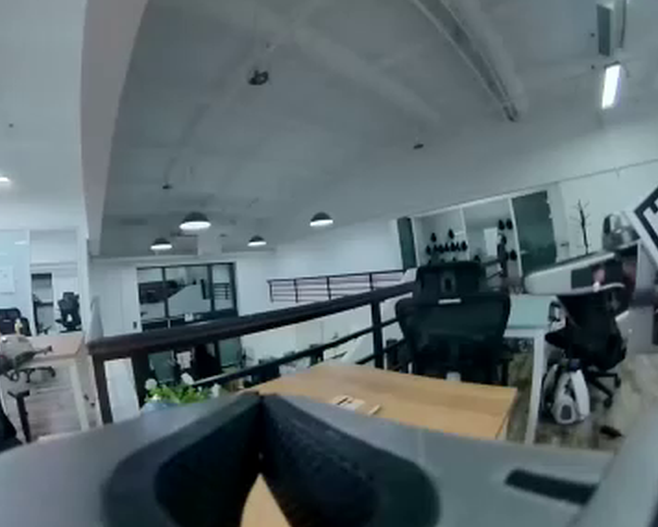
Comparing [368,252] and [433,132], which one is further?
[368,252]

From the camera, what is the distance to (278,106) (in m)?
3.52

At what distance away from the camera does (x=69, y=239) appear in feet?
11.79

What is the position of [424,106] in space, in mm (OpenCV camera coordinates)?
(1613, -2477, 4168)

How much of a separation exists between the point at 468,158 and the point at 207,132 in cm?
481.2

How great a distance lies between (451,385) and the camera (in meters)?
0.92

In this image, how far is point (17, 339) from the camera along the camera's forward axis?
110.6 cm

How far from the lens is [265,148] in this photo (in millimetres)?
4607

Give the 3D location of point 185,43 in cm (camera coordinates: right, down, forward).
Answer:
(-129.8, -220.4, 205.1)

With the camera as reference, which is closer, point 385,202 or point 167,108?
point 167,108

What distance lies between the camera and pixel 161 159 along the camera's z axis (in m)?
4.01

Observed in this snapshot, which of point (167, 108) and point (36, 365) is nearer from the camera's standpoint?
point (36, 365)

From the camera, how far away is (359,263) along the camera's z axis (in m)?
6.83

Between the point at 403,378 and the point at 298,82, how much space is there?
3.49 metres

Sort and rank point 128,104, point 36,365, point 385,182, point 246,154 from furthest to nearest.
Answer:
1. point 385,182
2. point 246,154
3. point 128,104
4. point 36,365

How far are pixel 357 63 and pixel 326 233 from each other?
4.44 m

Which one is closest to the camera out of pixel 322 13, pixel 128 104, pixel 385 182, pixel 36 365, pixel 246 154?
pixel 36 365

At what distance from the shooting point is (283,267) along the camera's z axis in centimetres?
746.5

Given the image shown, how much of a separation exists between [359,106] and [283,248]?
4.38 m

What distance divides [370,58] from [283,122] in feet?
5.32

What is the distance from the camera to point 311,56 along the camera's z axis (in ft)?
8.97

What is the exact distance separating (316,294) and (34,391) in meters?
5.96

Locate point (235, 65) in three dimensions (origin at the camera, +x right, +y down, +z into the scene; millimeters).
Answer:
(-939, -2219, 2568)
